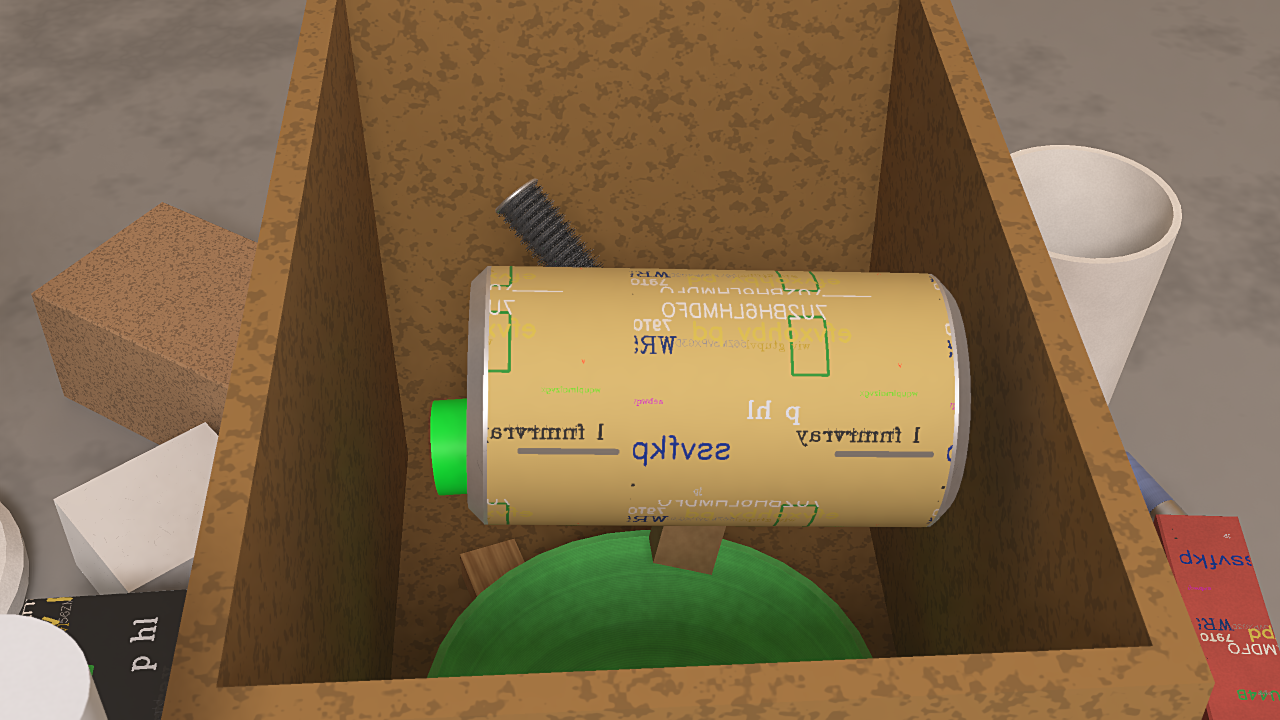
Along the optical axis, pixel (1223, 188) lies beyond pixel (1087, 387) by 433 millimetres.
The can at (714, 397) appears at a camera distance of 389 millimetres.
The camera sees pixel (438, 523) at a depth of 639 millimetres.
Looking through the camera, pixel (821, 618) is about 557 millimetres away.
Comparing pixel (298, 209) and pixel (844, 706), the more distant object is pixel (298, 209).
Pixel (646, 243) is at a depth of 602 millimetres.
